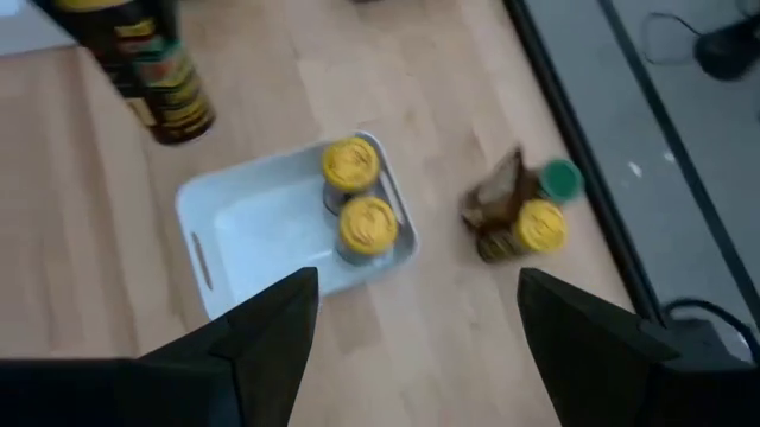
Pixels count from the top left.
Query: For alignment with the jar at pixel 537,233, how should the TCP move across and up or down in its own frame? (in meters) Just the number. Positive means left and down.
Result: [-0.128, 0.079]
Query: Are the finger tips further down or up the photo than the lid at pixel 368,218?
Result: down
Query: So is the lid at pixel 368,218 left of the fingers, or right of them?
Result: left
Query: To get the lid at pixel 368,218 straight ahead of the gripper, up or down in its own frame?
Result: down
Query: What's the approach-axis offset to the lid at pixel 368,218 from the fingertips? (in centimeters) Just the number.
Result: 20.7
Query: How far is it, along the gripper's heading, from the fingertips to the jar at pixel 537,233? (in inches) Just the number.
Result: 8.7
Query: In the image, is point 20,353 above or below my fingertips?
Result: below
